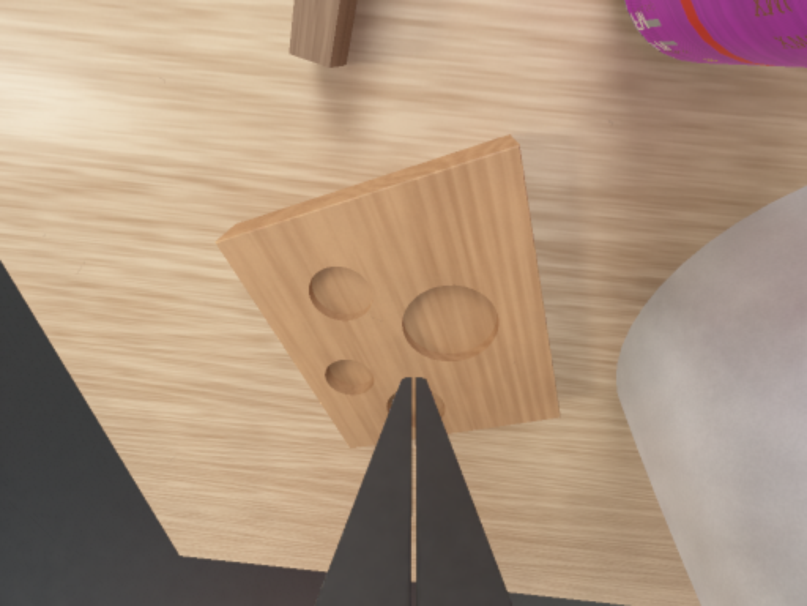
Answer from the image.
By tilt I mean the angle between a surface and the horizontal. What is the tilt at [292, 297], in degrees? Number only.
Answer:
0
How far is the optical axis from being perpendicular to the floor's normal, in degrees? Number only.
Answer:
56
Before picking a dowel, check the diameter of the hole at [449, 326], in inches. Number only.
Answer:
1.6
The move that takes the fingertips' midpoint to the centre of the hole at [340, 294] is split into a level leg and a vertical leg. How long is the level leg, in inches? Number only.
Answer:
1.3
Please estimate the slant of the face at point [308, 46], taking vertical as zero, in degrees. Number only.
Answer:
90
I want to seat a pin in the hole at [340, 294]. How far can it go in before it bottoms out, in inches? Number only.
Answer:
0.2
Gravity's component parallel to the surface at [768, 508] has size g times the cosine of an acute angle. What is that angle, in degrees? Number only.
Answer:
3
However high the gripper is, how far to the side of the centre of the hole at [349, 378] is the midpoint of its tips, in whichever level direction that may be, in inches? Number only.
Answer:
2.0
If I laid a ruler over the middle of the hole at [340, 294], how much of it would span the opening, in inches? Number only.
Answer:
1.0
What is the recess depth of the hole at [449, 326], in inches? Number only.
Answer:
0.2
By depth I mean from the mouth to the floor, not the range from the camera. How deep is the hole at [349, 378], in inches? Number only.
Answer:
0.3
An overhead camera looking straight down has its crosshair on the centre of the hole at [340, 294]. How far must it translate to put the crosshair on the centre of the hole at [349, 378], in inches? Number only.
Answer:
1.9
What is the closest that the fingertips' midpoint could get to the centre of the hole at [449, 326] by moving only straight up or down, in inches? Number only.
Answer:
0.6
